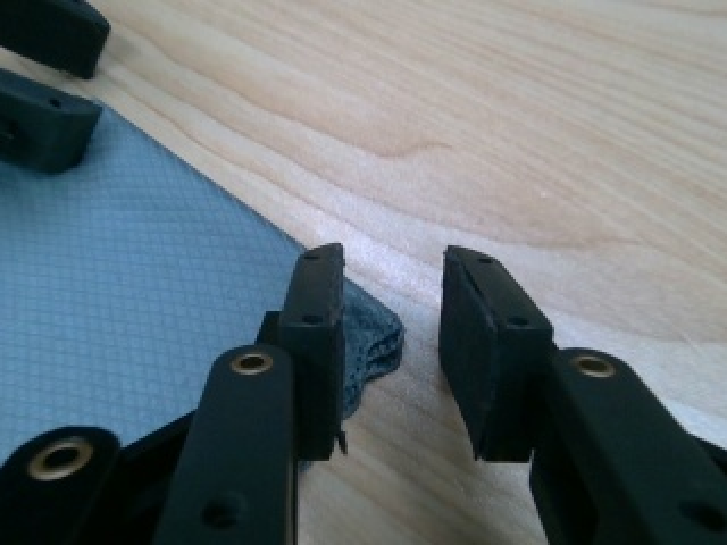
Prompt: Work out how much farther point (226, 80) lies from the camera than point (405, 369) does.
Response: Around 49 millimetres, I think.

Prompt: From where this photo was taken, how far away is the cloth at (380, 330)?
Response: Its depth is about 109 millimetres.

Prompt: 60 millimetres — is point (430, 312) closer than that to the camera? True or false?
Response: false

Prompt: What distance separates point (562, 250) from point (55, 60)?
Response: approx 163 millimetres

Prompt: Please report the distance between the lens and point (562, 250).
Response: 120 millimetres from the camera.

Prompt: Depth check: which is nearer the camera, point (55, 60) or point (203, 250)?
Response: Point (203, 250) is closer.

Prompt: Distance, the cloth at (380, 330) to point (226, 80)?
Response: approx 101 millimetres

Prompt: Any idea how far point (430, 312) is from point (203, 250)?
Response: My estimate is 58 millimetres.

